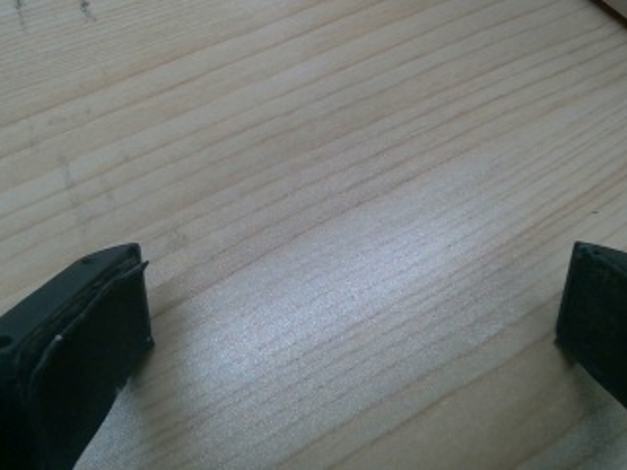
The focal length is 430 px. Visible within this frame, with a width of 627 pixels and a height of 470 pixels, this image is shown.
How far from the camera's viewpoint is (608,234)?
11.5cm

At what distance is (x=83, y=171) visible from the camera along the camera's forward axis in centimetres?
12.2

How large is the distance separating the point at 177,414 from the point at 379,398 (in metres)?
0.047

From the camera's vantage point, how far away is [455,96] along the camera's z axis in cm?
13.3

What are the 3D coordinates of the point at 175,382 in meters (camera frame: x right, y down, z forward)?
(-0.033, 0.035, 0.100)

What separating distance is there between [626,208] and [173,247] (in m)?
0.125

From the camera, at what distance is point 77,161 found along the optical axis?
123mm

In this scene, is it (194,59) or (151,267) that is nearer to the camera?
(151,267)

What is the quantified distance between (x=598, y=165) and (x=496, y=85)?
39 mm

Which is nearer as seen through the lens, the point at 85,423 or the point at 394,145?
the point at 85,423

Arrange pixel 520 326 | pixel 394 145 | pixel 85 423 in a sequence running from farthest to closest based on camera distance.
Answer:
pixel 394 145, pixel 520 326, pixel 85 423

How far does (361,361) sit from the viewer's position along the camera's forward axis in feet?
0.335

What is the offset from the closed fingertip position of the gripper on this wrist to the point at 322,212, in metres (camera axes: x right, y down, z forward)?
(-0.005, -0.014, 0.004)

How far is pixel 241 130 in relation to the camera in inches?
5.03

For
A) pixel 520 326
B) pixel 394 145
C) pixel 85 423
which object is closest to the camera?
pixel 85 423

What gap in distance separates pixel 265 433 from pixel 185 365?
2.5cm

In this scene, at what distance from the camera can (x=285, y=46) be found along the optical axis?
0.462 ft

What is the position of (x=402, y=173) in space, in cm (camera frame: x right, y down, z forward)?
(2.5, -1.8, 12.2)

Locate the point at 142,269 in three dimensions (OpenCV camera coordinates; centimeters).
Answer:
(-3.3, 0.7, 8.1)

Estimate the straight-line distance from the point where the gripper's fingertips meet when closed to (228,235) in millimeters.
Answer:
31

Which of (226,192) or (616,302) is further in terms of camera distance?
(226,192)

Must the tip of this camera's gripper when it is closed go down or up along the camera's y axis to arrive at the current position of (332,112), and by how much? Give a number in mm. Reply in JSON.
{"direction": "up", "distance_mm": 45}

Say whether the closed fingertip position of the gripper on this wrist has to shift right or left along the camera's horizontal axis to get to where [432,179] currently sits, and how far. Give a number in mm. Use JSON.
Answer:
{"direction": "right", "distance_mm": 26}

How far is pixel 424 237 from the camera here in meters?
0.115

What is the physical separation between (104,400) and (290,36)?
0.122 meters

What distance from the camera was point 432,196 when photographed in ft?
0.392

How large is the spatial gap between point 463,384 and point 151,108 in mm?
117
